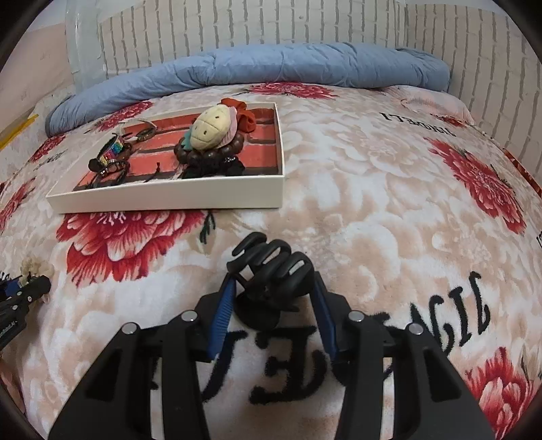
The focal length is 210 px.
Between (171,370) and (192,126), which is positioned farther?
(192,126)

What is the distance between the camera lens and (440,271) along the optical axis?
131 millimetres

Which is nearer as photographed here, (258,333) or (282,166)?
(258,333)

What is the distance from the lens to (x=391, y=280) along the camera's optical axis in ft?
0.429

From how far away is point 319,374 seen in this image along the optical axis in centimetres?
9.4

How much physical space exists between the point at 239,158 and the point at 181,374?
236mm

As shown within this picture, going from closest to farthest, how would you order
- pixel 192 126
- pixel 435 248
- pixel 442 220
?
pixel 435 248 < pixel 442 220 < pixel 192 126

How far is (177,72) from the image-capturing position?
1.840 feet

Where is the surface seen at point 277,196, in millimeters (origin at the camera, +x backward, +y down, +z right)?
(-176, -22, 5)

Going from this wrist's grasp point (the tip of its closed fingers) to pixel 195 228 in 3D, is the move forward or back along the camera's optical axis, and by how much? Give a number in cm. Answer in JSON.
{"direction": "forward", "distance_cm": 4.8}

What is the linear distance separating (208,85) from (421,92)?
0.796 meters

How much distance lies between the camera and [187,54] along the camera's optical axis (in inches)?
31.35

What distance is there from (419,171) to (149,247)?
1.096 feet

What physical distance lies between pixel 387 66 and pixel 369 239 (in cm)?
78.2

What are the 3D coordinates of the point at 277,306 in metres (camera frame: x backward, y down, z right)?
(-0.102, 0.043, 0.003)

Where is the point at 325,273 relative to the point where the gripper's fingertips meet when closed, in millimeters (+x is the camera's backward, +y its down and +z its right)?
(-10, 0, 36)

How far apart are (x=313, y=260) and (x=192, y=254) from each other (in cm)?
9.5

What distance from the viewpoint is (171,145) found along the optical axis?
0.282m

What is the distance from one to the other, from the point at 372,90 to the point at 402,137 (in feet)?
1.665

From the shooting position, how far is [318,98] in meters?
0.451

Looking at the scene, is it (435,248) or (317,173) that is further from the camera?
(317,173)

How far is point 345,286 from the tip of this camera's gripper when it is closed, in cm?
4.9

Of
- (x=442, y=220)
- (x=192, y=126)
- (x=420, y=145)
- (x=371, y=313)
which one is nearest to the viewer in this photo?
(x=371, y=313)

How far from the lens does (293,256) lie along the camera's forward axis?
0.103 m

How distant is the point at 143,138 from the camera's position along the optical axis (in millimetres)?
306

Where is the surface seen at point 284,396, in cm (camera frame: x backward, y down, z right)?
(-8.6, 9.7, 0.7)

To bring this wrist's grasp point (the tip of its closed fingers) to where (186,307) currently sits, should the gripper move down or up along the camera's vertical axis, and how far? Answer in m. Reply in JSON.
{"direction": "down", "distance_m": 0.022}
